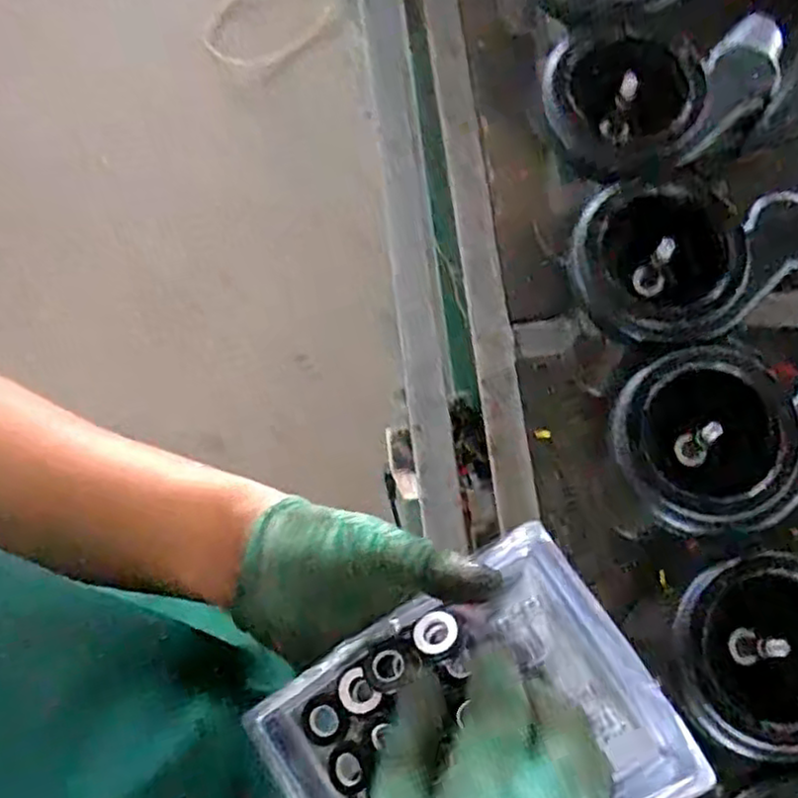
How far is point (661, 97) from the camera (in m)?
0.500
